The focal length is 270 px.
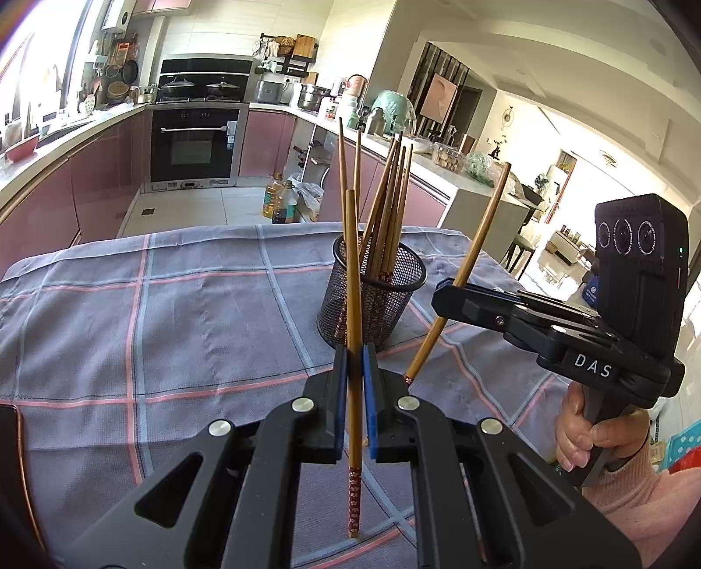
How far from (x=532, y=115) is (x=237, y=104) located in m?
5.167

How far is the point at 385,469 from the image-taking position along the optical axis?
179 mm

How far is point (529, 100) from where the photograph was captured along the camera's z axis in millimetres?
2861

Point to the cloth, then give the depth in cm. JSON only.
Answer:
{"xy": [175, 307], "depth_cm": 23.5}

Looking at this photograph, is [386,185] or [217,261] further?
[217,261]

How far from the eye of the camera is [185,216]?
1.615 metres

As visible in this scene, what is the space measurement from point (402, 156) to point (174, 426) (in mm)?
332

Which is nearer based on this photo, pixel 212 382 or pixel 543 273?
pixel 212 382

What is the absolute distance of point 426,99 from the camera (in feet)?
9.606

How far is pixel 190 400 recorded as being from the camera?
0.174 metres

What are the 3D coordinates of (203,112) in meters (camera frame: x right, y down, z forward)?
(-1.182, -1.352, 1.565)

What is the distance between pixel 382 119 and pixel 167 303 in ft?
4.596

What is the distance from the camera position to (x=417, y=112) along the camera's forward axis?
305.1cm

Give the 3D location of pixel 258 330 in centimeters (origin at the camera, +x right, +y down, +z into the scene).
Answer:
(-9.4, 4.6, 25.5)

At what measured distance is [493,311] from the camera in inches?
4.86

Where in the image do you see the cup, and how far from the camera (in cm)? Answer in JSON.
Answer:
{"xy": [373, 293], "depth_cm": 21.7}

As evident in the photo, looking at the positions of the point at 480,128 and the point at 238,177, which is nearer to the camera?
the point at 238,177

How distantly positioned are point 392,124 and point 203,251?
1.591 meters

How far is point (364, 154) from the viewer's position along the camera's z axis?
3.607 feet

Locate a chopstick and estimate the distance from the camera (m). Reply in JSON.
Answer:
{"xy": [353, 307], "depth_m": 0.118}
